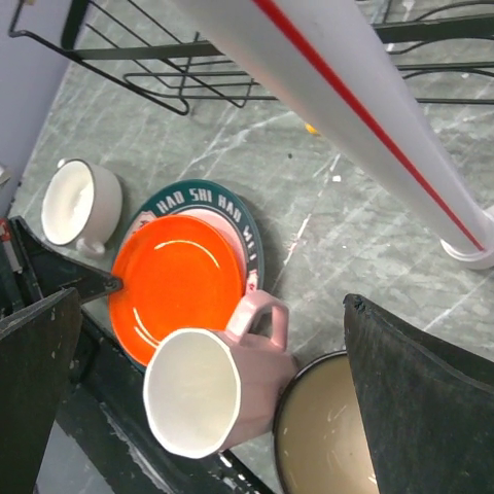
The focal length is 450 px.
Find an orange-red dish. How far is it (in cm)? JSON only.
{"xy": [177, 268], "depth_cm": 45.0}
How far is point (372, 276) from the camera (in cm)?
35.0
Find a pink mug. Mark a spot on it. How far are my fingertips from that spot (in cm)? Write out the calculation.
Where the fingertips would meet: pixel (209, 301), depth ≈ 14.9 cm
Pink mug: pixel (219, 375), depth ≈ 32.6 cm
Forward = object depth - fingertip depth = 32.6 - 14.9 = 17.7 cm
Right of the fingertips ≈ 0.1 cm
Down from the fingertips ≈ 7.6 cm
Distance = √(forward² + right² + down²) = √(17.7² + 0.1² + 7.6²) = 19.3 cm
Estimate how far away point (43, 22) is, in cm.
70.2
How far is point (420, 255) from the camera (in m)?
0.331
